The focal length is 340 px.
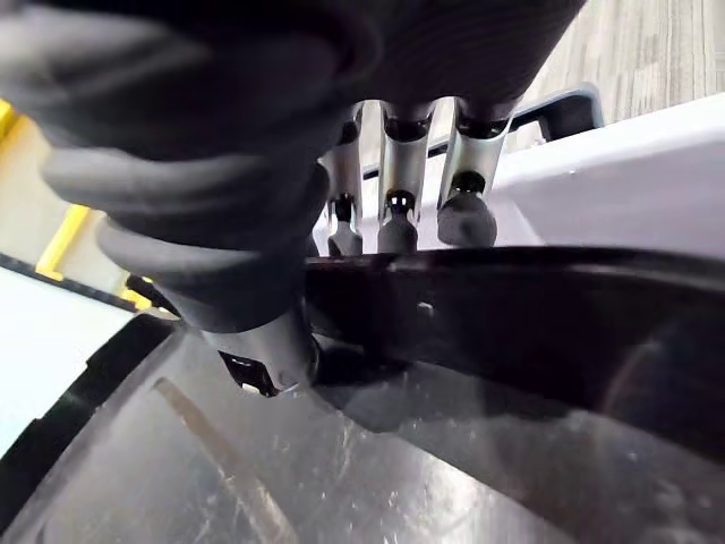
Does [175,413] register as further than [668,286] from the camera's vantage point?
Yes

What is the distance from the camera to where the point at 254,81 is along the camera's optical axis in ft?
0.128

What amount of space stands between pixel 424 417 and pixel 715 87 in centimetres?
82.8

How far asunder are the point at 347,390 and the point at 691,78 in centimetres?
86.1

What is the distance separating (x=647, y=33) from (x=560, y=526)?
0.997m

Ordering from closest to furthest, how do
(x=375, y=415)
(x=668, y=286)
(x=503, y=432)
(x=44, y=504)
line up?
(x=668, y=286) < (x=503, y=432) < (x=375, y=415) < (x=44, y=504)

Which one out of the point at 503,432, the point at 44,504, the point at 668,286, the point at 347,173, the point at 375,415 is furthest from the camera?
the point at 44,504

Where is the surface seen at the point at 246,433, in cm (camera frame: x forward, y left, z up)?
(11.8, 3.7, -5.2)

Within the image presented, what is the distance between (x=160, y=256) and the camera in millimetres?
61

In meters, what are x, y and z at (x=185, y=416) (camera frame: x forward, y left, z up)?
(0.145, 0.072, -0.056)

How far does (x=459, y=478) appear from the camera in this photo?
0.247 ft

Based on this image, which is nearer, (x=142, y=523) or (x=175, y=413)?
(x=142, y=523)

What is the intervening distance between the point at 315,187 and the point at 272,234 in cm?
1.3

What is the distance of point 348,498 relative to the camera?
0.087 metres

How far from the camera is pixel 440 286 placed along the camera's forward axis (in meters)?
0.077

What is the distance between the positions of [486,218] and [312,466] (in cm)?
9.9

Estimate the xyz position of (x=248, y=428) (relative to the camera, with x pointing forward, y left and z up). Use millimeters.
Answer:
(119, 37, -50)

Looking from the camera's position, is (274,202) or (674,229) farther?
(674,229)

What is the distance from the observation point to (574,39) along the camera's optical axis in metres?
0.800

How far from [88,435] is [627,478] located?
240 millimetres

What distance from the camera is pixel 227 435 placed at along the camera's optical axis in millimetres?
122

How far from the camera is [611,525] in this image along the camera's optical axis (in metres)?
0.063

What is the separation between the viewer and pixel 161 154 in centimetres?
4.6
